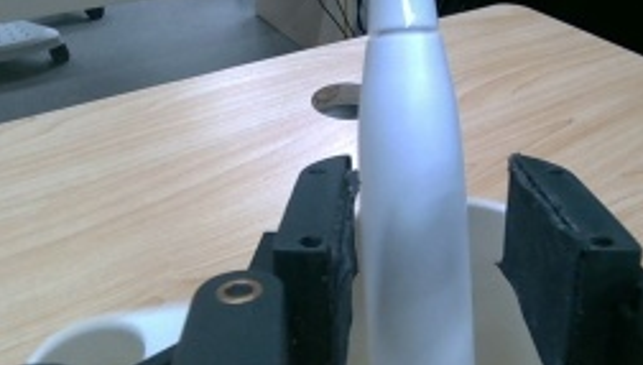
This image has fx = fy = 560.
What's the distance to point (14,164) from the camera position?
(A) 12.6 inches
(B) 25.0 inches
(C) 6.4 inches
(A)
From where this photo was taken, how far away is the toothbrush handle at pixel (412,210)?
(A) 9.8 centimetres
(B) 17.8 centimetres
(A)
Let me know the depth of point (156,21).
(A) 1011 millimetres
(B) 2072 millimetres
(B)
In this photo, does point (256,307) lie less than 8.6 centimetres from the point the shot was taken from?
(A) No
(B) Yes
(B)
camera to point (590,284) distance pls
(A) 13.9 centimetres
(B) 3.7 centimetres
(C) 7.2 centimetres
(C)
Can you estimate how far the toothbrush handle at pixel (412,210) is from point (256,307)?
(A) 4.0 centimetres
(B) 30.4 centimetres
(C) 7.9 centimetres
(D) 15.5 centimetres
(A)
